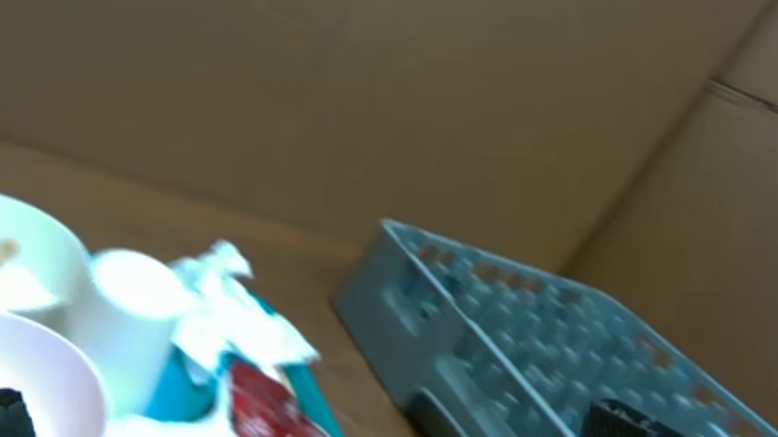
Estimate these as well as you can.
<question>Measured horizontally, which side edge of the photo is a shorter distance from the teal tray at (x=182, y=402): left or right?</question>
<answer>left</answer>
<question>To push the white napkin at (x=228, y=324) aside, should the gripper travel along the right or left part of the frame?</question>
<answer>left</answer>
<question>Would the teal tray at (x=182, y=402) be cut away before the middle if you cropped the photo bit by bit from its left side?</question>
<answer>yes</answer>
